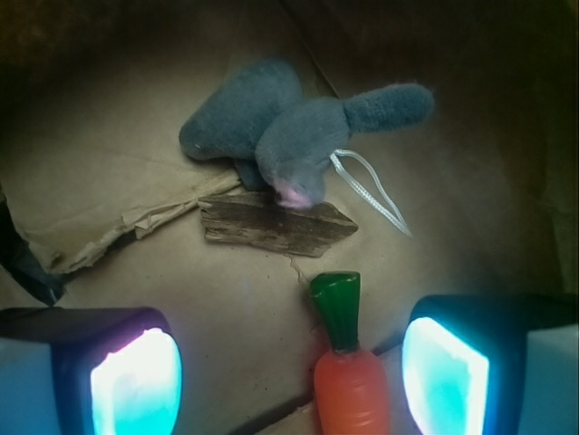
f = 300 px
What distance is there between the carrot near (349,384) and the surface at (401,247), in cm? About 7.6 cm
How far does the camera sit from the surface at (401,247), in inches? About 6.4 in
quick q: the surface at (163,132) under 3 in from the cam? No
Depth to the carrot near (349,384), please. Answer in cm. About 13.5 cm
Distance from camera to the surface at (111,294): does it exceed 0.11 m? Yes
